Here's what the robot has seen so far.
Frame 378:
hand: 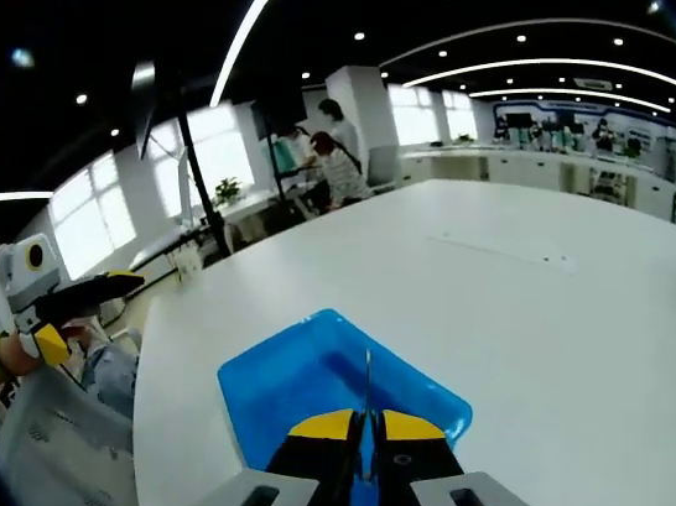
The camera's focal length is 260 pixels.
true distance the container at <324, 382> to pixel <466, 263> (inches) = 10.6
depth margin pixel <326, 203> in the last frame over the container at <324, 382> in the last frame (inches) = 92.5
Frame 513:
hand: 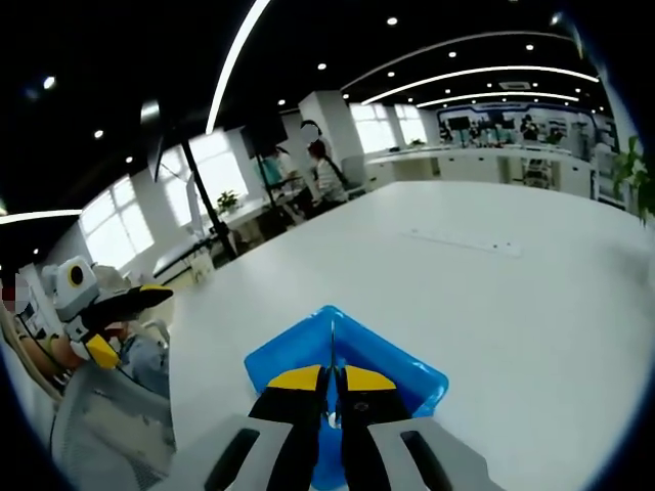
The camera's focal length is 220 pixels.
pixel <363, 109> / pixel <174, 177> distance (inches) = 185.4
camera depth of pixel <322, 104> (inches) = 126.5
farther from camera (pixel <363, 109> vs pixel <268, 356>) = pixel <363, 109>
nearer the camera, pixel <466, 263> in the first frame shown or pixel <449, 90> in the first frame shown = pixel <466, 263> in the first frame shown
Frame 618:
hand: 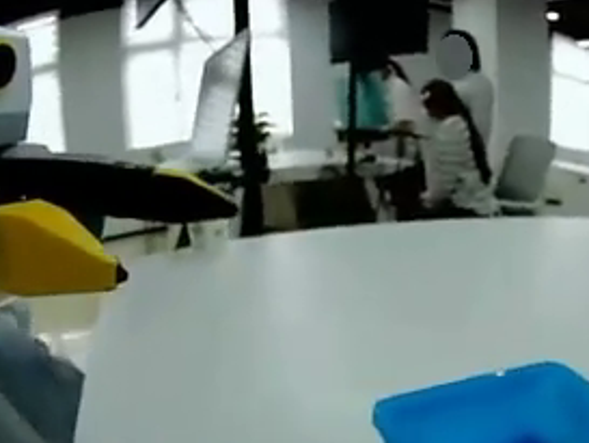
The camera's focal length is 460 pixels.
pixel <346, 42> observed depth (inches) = 74.8
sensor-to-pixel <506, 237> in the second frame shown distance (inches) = 13.0
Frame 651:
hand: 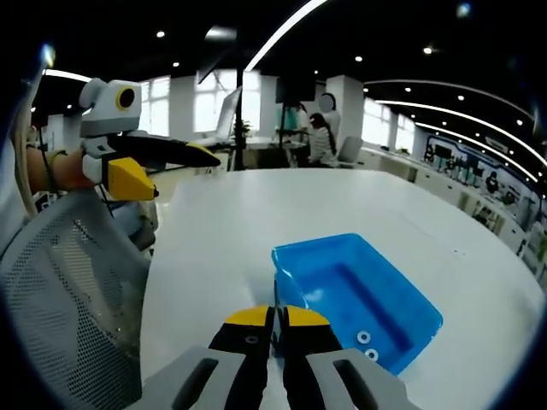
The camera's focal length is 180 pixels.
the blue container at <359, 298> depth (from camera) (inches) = 7.4
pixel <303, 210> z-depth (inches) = 15.9
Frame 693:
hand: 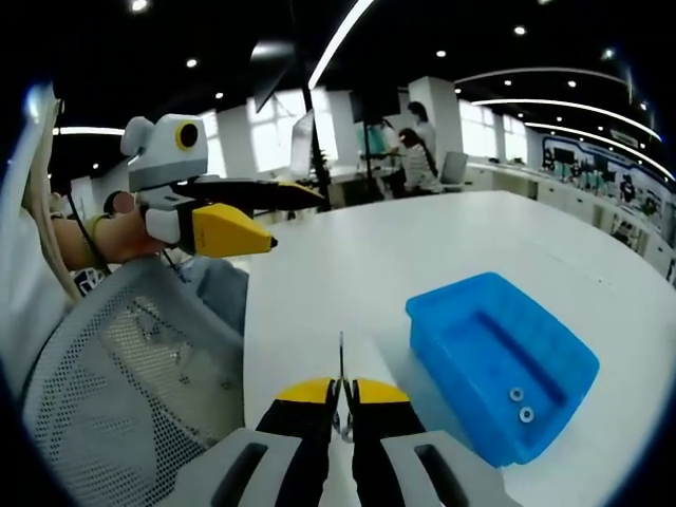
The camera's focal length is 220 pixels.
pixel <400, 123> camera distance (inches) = 145.5
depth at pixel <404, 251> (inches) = 15.5
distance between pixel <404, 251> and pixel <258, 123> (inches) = 168.9
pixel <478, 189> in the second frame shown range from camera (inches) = 25.0
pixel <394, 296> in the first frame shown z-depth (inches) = 12.8
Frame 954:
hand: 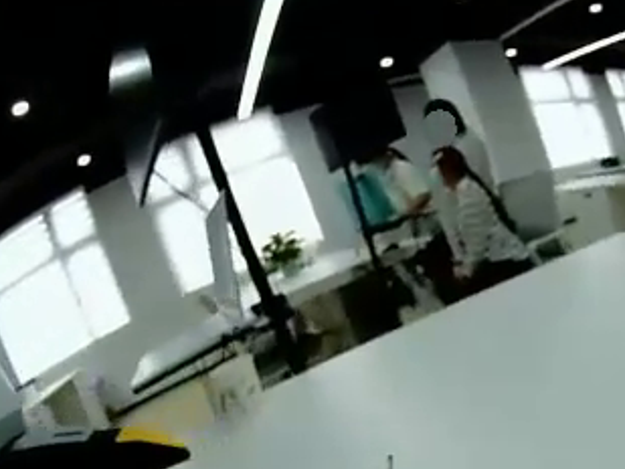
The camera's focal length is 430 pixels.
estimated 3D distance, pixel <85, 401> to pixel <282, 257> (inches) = 93.9
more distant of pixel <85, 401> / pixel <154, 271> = pixel <154, 271>
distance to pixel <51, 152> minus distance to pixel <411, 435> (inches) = 121.1
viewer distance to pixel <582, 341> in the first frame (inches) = 6.2
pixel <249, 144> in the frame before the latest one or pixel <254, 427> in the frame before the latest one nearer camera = pixel <254, 427> in the frame before the latest one
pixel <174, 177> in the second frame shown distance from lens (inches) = 121.7
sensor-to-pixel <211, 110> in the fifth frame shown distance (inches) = 112.2
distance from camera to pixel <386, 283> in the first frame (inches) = 14.2
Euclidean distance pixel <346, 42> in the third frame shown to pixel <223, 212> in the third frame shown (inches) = 73.6
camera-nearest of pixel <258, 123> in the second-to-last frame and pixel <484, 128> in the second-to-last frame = pixel <258, 123> in the second-to-last frame
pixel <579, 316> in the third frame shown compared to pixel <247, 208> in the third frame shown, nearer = pixel <579, 316> in the third frame shown
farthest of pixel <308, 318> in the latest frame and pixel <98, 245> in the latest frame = pixel <98, 245> in the latest frame
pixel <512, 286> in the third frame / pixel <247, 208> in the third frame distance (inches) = 23.4
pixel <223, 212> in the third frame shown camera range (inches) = 8.9
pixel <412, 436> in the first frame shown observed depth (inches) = 2.7
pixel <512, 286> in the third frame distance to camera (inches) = 19.2
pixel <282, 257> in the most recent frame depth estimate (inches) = 124.5
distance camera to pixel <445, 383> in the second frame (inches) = 4.8
